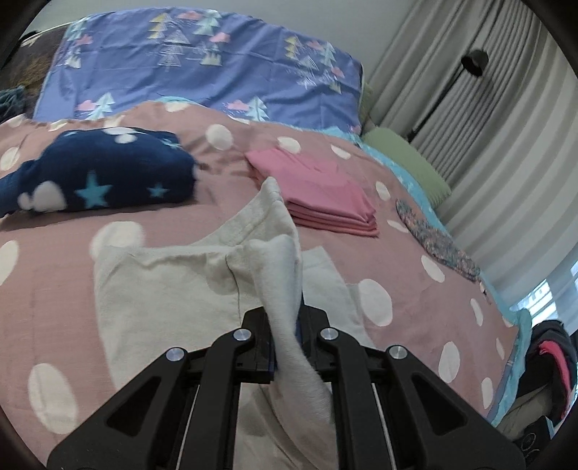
Looking through the camera, the blue tree-print pillow seen at (201, 65) is about 60 centimeters away.
The depth of the spot at pixel (352, 132) exceeds that of the pink dotted bedspread seen at (396, 260) by 62 centimeters.
Seen from the camera, of the spot at pixel (475, 221) and the dark blue star-patterned fleece seen at (102, 174) the further one is the spot at pixel (475, 221).
From where the picture was taken, the green cushion seen at (408, 163) is about 89 centimeters away.
In the comparison between the spot at pixel (328, 129) and the spot at pixel (389, 101), the closer to the camera is the spot at pixel (328, 129).
The distance separating the dark blue star-patterned fleece seen at (102, 174) and the pink dotted bedspread seen at (396, 260) is roughly 47 centimeters.
